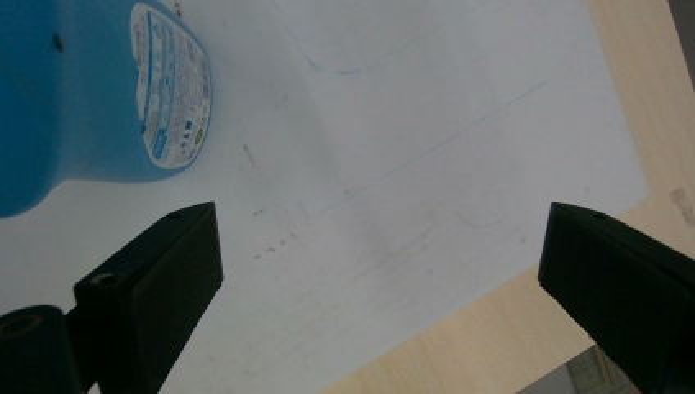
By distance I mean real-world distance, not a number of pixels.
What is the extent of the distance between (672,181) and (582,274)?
30.2 cm

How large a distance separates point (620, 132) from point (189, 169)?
1.057 ft

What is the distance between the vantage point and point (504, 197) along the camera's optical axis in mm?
270

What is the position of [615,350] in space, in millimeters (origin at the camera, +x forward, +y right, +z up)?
(75, 57, -33)

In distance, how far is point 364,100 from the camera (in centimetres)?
24.5

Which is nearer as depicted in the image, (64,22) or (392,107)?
(64,22)

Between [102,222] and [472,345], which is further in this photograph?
[472,345]

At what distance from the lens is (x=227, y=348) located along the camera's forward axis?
0.257m

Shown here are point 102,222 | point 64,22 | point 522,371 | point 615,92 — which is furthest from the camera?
point 522,371

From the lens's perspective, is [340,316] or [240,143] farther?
[340,316]

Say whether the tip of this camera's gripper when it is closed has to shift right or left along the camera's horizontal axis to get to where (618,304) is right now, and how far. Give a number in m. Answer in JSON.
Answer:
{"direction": "right", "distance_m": 0.048}

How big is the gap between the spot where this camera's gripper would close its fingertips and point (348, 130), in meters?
0.144

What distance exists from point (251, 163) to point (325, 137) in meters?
0.053

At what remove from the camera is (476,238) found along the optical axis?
271 mm

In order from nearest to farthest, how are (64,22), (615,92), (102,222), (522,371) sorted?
(64,22), (102,222), (615,92), (522,371)

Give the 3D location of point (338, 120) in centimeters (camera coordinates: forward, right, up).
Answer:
(24.4, -0.6, 5.2)

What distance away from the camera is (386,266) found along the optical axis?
26.5 centimetres

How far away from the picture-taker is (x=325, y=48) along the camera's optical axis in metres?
0.236

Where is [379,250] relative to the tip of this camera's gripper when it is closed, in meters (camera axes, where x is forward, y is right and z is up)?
(0.150, 0.015, -0.033)

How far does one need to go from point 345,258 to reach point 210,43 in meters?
0.170

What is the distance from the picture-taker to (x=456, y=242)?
269mm

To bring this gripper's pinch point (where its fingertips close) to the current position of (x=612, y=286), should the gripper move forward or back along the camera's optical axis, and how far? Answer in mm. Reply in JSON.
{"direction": "back", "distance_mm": 38}

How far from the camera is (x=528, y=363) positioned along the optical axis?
0.973 feet

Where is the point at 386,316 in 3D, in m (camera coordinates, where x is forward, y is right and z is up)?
(0.270, 0.030, -0.091)

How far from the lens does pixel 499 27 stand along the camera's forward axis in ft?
0.820

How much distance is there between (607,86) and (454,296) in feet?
0.647
